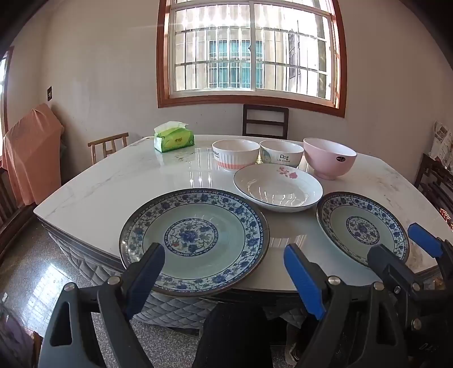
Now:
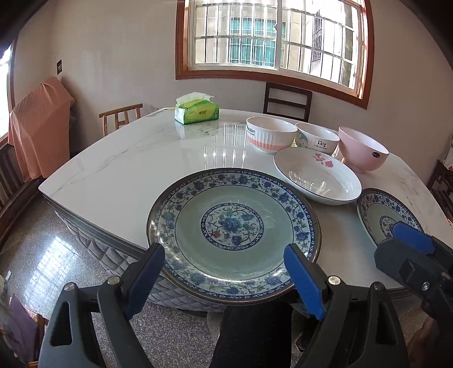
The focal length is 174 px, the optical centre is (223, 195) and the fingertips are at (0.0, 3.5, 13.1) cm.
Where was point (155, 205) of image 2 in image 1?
[128, 222]
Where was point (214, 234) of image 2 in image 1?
[174, 244]
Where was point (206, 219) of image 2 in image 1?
[169, 232]
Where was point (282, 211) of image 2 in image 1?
[237, 221]
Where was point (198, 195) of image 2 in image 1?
[165, 213]
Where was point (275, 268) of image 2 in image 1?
[223, 269]
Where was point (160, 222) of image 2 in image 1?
[131, 235]
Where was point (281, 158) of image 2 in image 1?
[241, 176]
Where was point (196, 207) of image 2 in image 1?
[162, 223]
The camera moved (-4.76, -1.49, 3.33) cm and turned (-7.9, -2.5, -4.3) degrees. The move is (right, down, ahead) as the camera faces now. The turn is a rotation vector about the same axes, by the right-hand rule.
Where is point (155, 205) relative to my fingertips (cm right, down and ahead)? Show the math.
In image 1: (128, 222)
Lens distortion: too large to triangulate
Estimated depth ≈ 20.0 cm
Right of the camera ≈ -8.2 cm
Down from the camera ≈ 1.2 cm
From the fingertips = (right, down, depth) - fingertips = (-8.2, 1.2, 20.0) - (0.0, 3.5, 13.1) = (-8.2, -2.3, 6.9) cm
Would the fingertips close on that exact spot? no
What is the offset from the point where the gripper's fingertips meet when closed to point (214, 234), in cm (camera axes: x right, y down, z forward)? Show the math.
In image 1: (174, 244)
Lens distortion: too large to triangulate
Estimated depth ≈ 19.3 cm
Right of the camera = (x - centre x) × depth / focal length = (214 - 223) × 19.3 / 174 = -1.0 cm
Down from the camera = (y - centre y) × depth / focal length = (234 - 195) × 19.3 / 174 = 4.3 cm
From the fingertips = (right, down, depth) - fingertips = (-1.0, 4.3, 19.3) - (0.0, 3.5, 13.1) = (-1.0, 0.8, 6.2) cm
Would the fingertips close on that exact spot? no
